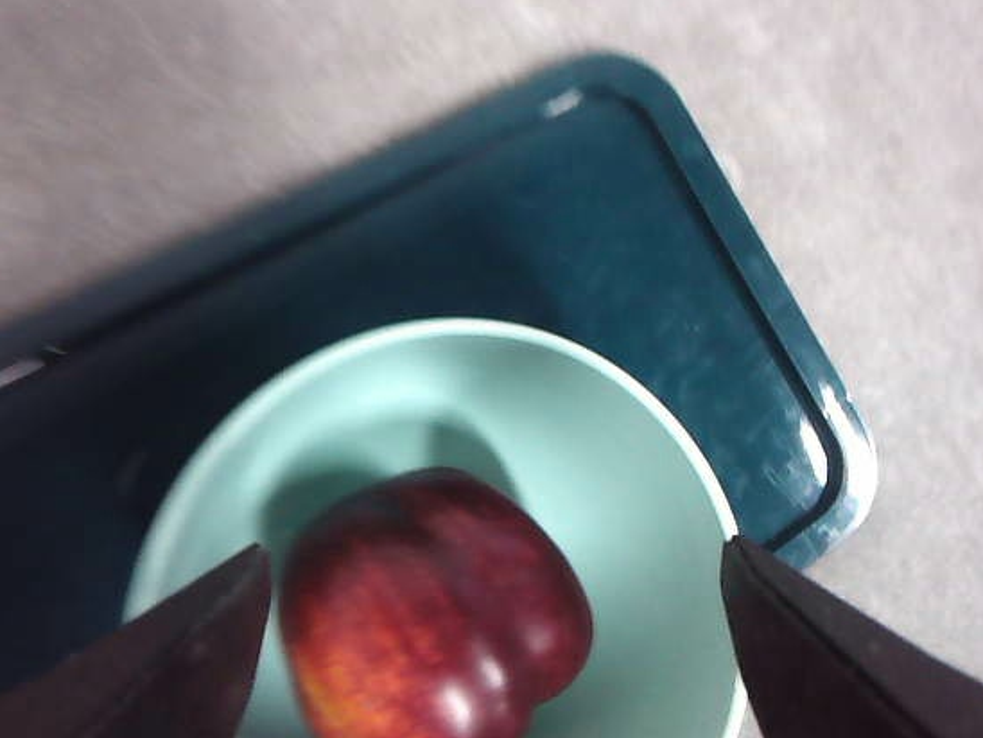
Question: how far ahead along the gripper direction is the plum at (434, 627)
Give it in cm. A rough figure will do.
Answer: The plum at (434, 627) is 3 centimetres ahead.

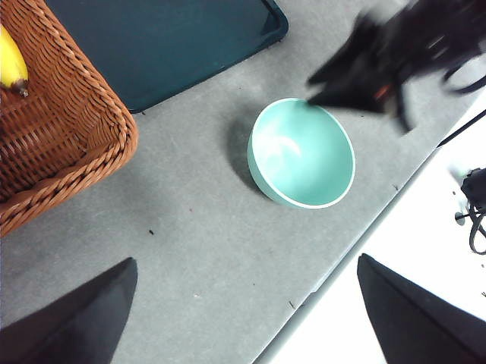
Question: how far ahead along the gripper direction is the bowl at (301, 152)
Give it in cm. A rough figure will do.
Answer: The bowl at (301, 152) is 29 centimetres ahead.

